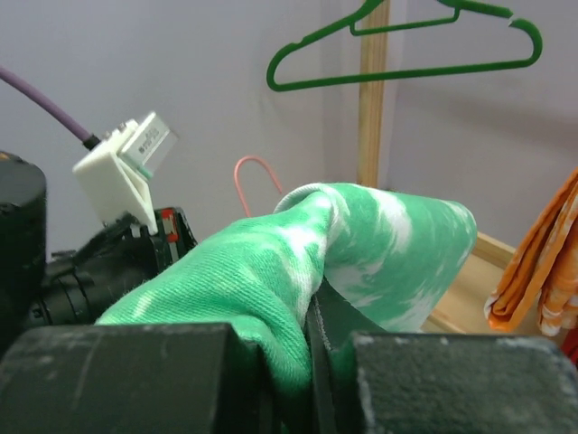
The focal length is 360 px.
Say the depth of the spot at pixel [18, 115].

38.0 centimeters

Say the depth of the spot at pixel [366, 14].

49.3 centimeters

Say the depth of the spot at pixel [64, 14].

37.1 centimeters

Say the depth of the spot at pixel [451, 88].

68.8 centimeters

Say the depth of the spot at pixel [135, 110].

46.1 centimeters

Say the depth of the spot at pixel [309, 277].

9.3 centimeters

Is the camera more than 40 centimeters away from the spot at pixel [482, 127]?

Yes

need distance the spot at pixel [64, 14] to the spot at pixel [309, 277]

44.0 centimeters

